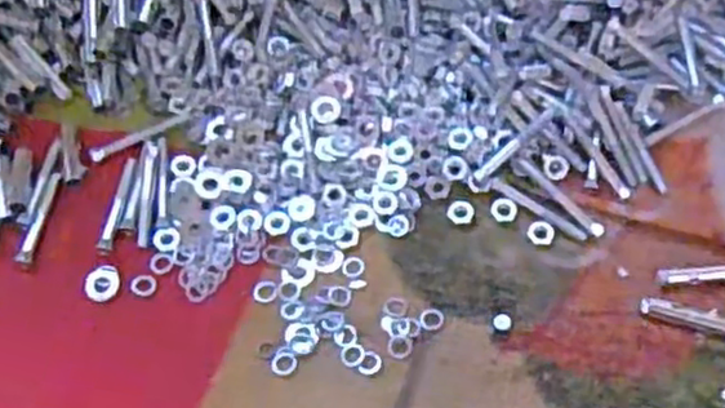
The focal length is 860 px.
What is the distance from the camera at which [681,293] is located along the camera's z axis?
421mm

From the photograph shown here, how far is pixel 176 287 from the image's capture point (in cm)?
44.3

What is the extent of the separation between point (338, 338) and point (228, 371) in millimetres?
55

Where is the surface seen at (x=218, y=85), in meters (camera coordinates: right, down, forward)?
(-0.081, -0.067, 0.495)

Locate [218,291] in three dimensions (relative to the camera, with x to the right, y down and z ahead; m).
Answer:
(-0.073, 0.044, 0.442)

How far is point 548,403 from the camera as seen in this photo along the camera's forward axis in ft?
1.307

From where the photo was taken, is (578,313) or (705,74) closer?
(578,313)

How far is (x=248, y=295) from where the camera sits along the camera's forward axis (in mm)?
439

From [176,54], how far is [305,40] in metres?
0.075

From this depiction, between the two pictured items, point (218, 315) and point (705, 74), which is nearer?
point (218, 315)

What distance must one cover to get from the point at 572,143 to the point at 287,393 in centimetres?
19.9

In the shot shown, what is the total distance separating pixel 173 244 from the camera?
0.455 meters

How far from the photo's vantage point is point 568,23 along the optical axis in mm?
486

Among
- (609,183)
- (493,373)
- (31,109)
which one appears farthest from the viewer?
(31,109)

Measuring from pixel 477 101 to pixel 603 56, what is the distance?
2.96 inches

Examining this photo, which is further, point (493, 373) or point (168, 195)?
point (168, 195)

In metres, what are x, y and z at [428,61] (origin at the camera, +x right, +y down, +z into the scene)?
(0.038, -0.081, 0.485)

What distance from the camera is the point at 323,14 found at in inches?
19.65

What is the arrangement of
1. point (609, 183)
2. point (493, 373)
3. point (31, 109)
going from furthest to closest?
point (31, 109) > point (609, 183) > point (493, 373)

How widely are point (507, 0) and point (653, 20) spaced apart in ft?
0.283

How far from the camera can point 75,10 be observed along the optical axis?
514 mm

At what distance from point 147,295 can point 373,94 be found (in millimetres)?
162

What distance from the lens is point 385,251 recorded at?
449 millimetres
